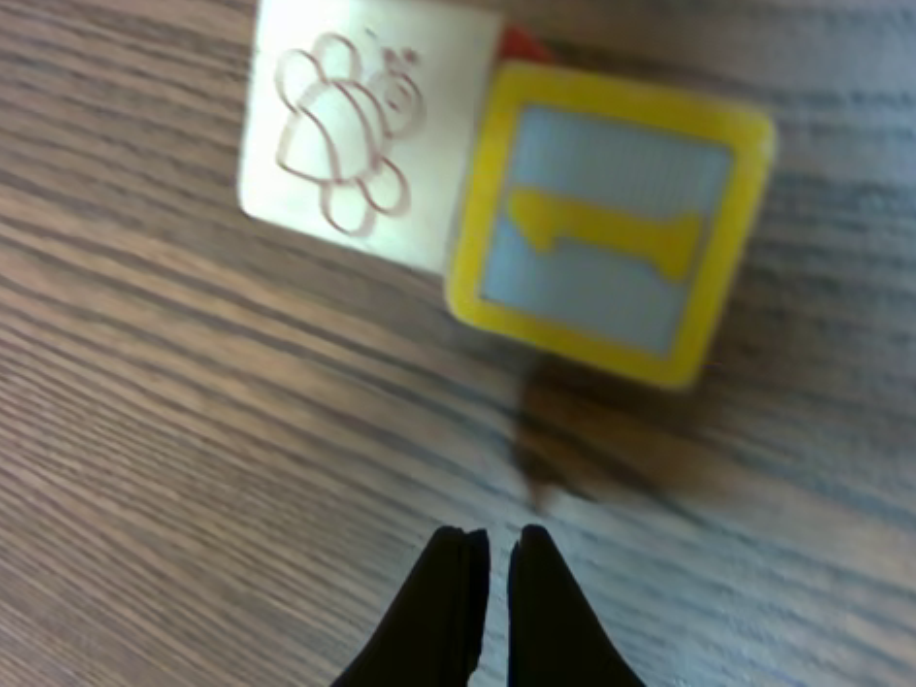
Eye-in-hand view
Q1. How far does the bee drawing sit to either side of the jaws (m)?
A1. Left 0.014 m

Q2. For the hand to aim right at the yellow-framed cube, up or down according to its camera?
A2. Up

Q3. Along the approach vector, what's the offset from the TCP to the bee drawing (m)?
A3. 0.007 m

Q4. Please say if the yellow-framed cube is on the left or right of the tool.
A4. Right

